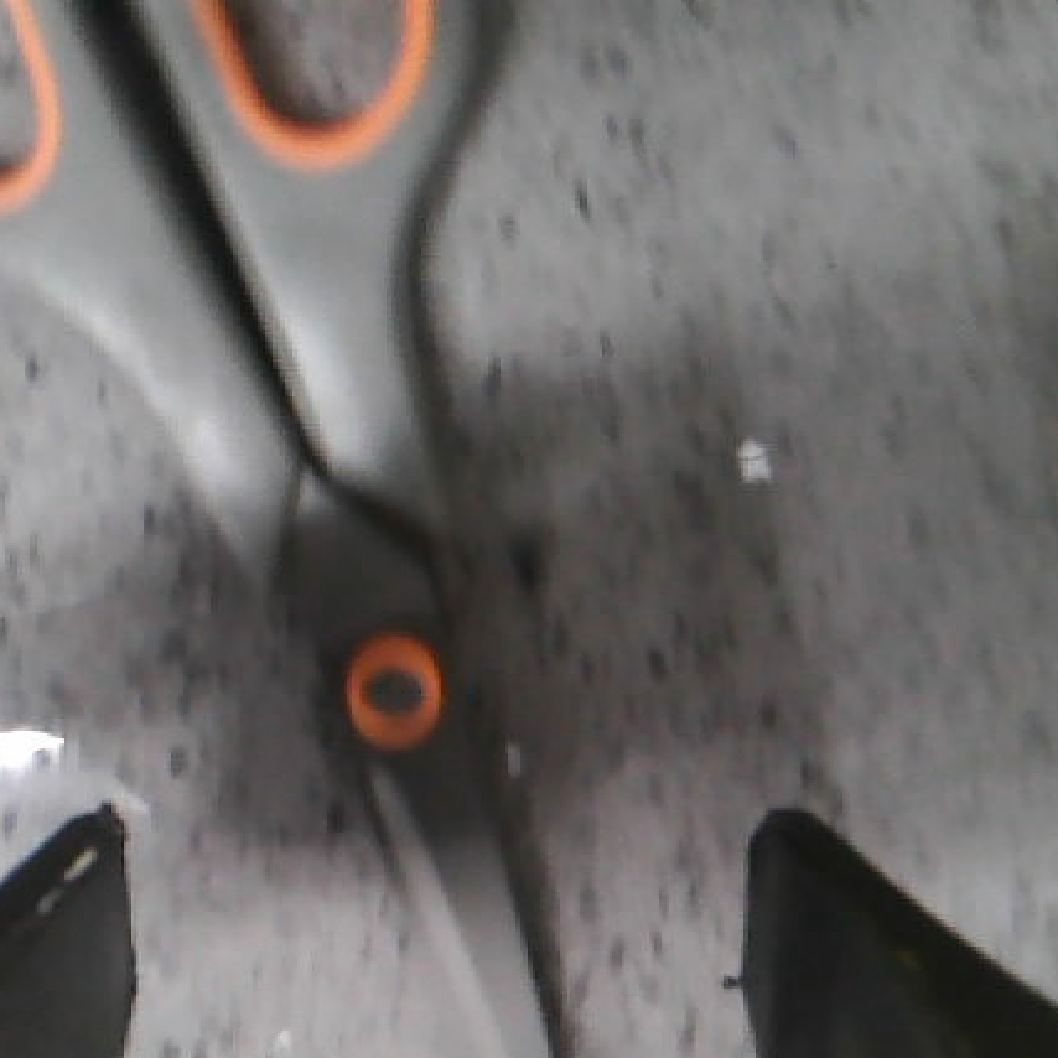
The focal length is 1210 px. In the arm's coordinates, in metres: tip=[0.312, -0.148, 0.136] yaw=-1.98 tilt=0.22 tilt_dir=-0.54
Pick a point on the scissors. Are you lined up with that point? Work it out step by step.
Scissors: at (162, 192)
Where the gripper would land: (448, 814)
Offset right in the image ≈ -0.028 m
Offset up in the image ≈ 0.070 m
Image right, in the arm's axes = (cos(yaw), sin(yaw)) = (cos(-1.98), sin(-1.98)) = (-0.398, -0.917)
Image up, in the arm's axes = (-sin(yaw), cos(yaw)) = (0.917, -0.398)
Move = offset right · image right + offset up · image up = -0.028 · (-0.398, -0.917) + 0.070 · (0.917, -0.398) = (0.075, -0.002) m
New position = tip + move = (0.312, -0.148) + (0.075, -0.002) = (0.387, -0.150) m
Length of the move = √(0.075² + (-0.002)²) = 0.075 m
Lined up (within 0.02 m)? 0.075 ≥ 0.02, so no
